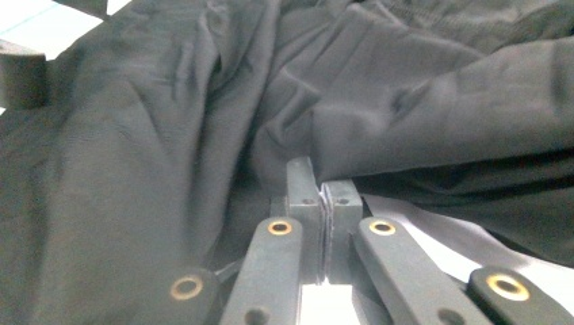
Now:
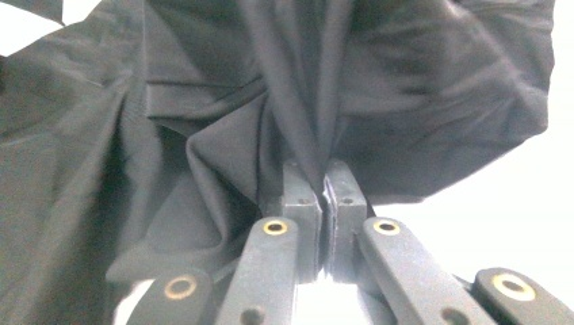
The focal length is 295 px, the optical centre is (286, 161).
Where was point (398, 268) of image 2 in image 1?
on the gripper
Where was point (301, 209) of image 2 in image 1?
moved
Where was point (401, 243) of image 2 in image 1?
on the gripper
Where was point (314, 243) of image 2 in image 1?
moved
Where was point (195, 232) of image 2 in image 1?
out of view
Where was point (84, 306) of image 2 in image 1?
out of view
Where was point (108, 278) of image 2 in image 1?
out of view
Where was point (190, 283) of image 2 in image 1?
on the gripper
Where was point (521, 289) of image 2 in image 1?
on the gripper
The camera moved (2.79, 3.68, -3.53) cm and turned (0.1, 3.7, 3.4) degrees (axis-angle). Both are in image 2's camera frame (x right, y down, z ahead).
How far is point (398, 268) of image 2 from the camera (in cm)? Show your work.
Same point in image 1: it moves with the camera, so can't triangulate
Depth ≈ 5.7 cm
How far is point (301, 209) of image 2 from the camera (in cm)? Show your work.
Same point in image 1: it moved, so can't triangulate
Depth ≈ 7.5 cm
